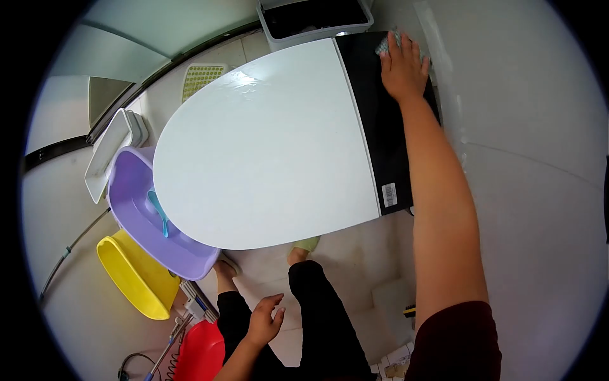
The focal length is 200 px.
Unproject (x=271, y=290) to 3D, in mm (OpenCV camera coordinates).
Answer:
(-293, 530, 1032)

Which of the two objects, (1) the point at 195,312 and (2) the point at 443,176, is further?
(1) the point at 195,312

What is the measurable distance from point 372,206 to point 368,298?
926 millimetres

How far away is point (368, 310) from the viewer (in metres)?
1.113

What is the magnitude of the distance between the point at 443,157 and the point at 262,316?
44.6 centimetres

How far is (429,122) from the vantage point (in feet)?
0.803

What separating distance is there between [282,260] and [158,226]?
0.617 metres

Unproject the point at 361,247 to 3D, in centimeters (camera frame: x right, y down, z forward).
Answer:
(21.2, 25.2, 99.1)

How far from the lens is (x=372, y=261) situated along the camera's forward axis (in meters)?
1.012

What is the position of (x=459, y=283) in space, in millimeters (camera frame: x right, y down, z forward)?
(134, 82, 142)

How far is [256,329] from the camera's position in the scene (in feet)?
1.098

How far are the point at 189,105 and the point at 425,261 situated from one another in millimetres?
467

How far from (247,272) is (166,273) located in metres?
0.479

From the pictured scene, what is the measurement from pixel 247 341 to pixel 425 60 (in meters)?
0.696

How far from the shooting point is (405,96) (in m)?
0.264

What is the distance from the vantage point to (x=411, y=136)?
263 mm

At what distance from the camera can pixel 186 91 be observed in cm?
50.7

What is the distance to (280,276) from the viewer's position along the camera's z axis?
37.97 inches

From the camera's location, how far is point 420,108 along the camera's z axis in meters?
0.251
